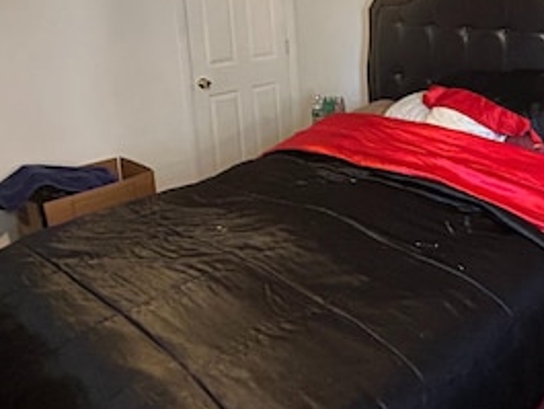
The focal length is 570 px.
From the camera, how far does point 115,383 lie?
136 cm

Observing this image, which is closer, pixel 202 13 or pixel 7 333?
pixel 7 333

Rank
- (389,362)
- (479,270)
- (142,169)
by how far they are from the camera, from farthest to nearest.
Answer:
1. (142,169)
2. (479,270)
3. (389,362)

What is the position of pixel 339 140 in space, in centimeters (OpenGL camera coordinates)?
(31, 29, -248)

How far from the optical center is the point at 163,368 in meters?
1.37

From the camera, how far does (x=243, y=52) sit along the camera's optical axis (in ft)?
12.1

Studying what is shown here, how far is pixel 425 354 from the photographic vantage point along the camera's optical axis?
1327mm

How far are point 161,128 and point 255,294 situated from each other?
2.11 meters

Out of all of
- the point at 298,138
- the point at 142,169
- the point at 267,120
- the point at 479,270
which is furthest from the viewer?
the point at 267,120

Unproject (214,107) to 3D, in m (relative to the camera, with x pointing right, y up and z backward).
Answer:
(-0.35, 0.63, -3.67)

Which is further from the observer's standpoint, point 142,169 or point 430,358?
point 142,169

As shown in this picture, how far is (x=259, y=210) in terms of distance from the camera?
82.8 inches

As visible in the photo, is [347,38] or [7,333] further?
[347,38]

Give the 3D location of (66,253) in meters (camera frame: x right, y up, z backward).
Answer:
(-0.61, -0.13, -1.93)

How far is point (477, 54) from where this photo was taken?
8.73 feet

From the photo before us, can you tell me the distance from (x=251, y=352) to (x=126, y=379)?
0.86 ft

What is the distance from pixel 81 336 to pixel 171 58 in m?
2.21

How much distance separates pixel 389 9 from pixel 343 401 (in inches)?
94.2

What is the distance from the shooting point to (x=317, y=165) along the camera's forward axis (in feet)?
8.07

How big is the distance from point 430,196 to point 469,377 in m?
0.80

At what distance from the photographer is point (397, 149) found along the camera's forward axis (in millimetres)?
2274

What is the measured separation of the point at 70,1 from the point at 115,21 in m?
0.25

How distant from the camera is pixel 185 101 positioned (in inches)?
139
